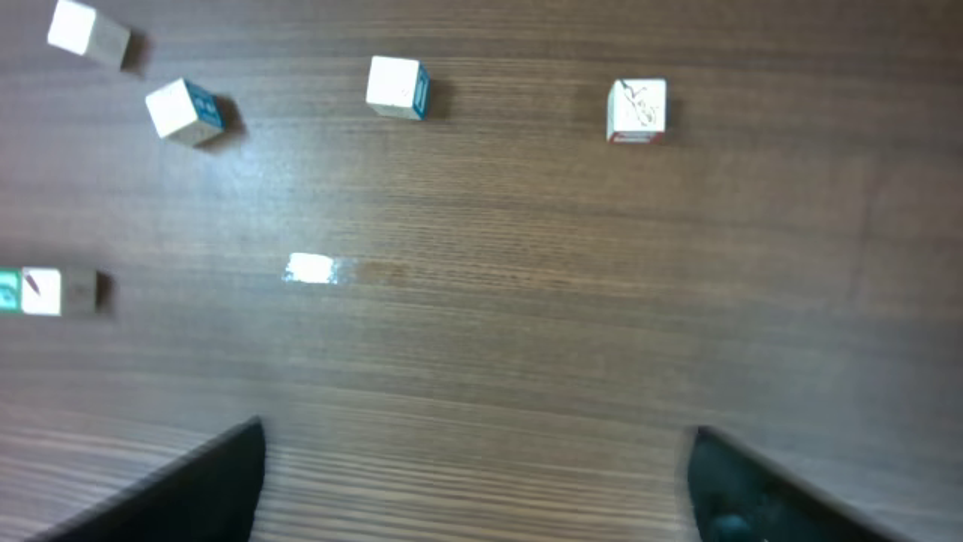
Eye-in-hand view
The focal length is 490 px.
**Question:** How wide is the pale cube at <637, 95>, for grasping purposes, in centimeters? Leave out the unit.
**Answer:** 3

**Question:** For a two-finger grasp, how wide is the blue-faced cube at <182, 104>, in centimeters? Leave out the unit.
**Answer:** 4

**Question:** Find the distance between the pale cube at <637, 95> and the blue-faced cube at <182, 104>. Answer in centimeters. Leave out the unit.
**Answer:** 29

